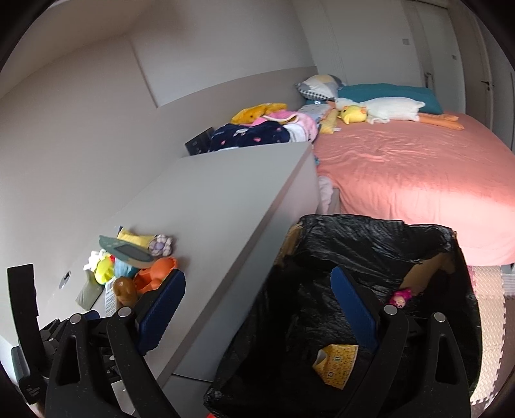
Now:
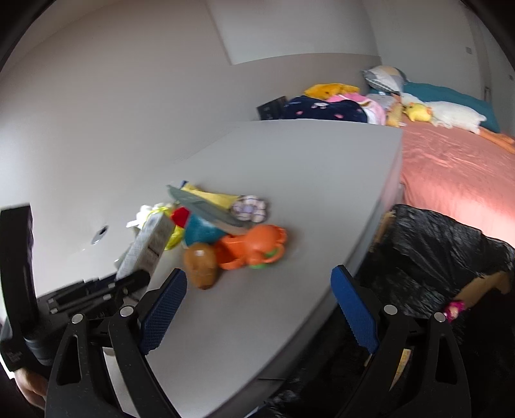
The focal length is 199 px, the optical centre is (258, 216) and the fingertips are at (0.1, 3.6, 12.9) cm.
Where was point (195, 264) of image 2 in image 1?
[120, 291]
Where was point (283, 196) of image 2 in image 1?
[187, 230]
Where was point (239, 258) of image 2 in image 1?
[147, 284]
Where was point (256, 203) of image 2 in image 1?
[164, 240]
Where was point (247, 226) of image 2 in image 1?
[154, 260]
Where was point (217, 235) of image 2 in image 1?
[134, 270]
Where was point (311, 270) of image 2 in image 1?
[199, 288]
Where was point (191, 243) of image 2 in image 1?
[118, 277]
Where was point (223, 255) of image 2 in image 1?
[141, 284]
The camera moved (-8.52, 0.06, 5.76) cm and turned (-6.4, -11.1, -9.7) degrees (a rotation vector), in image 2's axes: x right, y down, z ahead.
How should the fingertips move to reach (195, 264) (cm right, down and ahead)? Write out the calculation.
Same point in image 1: (120, 291)
Lens distortion: too large to triangulate
Estimated depth ≈ 16.3 cm
Right of the camera ≈ -5.4 cm
Down from the camera ≈ 4.1 cm
From the fingertips = (right, down, depth) - fingertips = (-5.4, 4.1, 16.3) - (0.1, 3.6, 12.9) = (-5.5, 0.5, 3.4) cm
Between the fingers? no
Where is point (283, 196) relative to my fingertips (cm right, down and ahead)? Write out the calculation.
Same point in image 1: (187, 230)
Lens distortion: too large to triangulate
Estimated depth ≈ 26.1 cm
Right of the camera = (x - centre x) · depth / focal length = (283 - 258) · 26.1 / 199 = 3.3 cm
Down from the camera = (y - centre y) · depth / focal length = (196 - 216) · 26.1 / 199 = -2.6 cm
From the fingertips = (right, down, depth) - fingertips = (3.3, -2.6, 26.1) - (0.1, 3.6, 12.9) = (3.2, -6.2, 13.2) cm
Between the fingers? no
